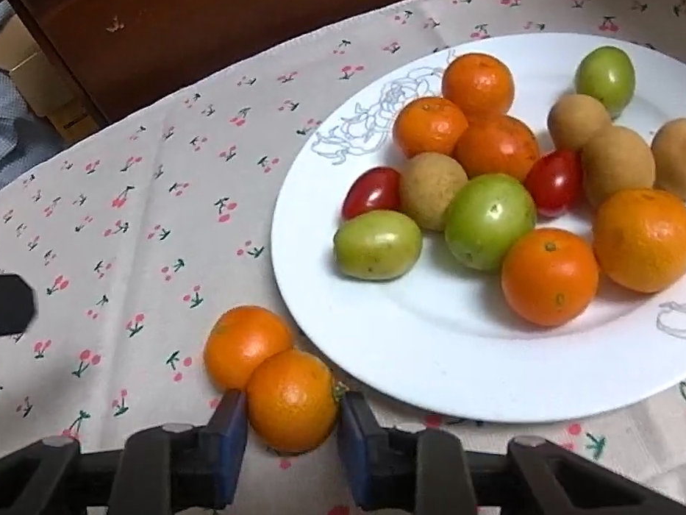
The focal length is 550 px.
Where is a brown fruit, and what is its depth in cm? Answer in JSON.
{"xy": [684, 143], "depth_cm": 14.8}
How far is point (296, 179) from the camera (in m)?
0.241
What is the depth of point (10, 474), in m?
0.077
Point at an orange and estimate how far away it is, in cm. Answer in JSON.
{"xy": [642, 229], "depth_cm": 13.4}
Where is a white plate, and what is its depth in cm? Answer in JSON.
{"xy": [434, 339], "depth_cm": 16.8}
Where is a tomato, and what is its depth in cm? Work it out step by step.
Position in the image: (377, 190)
Edge pixels: (346, 196), (398, 186)
Apparent span = sqrt((398 - 346)^2 + (196 - 186)^2) = 53 px
Actual span: about 2.1 cm
Distance = focal length * actual span / apparent span = 550 * 2.1 / 53 = 21.8 cm
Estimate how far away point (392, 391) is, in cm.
15.7
